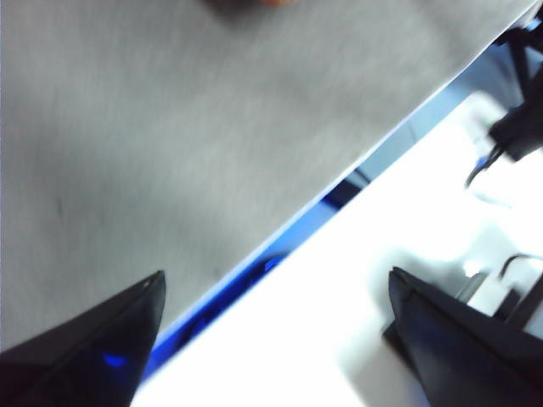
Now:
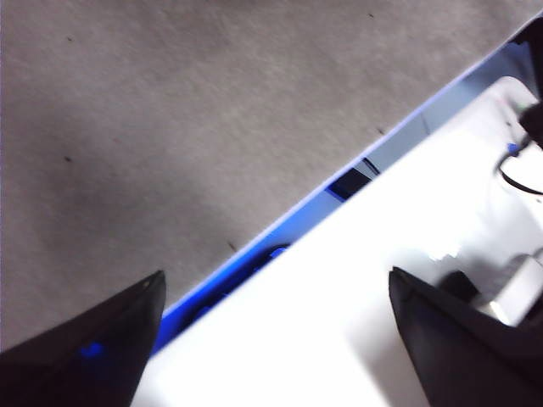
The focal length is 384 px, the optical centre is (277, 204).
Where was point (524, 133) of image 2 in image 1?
[492, 147]
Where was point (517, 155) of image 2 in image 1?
[486, 168]
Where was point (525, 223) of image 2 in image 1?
[498, 233]
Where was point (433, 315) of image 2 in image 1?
on the gripper
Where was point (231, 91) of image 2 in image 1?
[213, 130]
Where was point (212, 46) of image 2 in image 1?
[194, 89]
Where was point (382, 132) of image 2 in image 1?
[357, 157]
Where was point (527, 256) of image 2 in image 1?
[486, 270]
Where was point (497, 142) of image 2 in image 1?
[467, 158]
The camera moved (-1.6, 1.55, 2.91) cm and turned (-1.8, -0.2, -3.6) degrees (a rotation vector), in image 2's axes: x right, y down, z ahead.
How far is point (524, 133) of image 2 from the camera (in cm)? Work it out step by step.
Same point in image 1: (492, 147)
Lens distortion: small
Without the rotation = (492, 147) rotated by (1.8, 0.2, 3.6) degrees = (498, 148)
Disparity in x = 498 - 524 = -26 px
Pixels from centre = 498 - 277 = 221 px
Depth = (focal length × move right - pixels from centre × move ahead) / disparity = (384 × (-1.6) - 221 × 2.91) / (-26) = (-614.4 - 643.11) / (-26) = -1257.51 / (-26) = 48.4 cm
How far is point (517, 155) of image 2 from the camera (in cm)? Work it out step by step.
Same point in image 1: (486, 168)
Lens distortion: small
Without the rotation = (486, 168) rotated by (1.8, 0.2, 3.6) degrees = (491, 169)
Disparity in x = 491 - 517 = -26 px
Pixels from centre = 491 - 277 = 214 px
Depth = (focal length × move right - pixels from centre × move ahead) / disparity = (384 × (-1.6) - 214 × 2.91) / (-26) = (-614.4 - 622.74) / (-26) = -1237.14 / (-26) = 47.6 cm
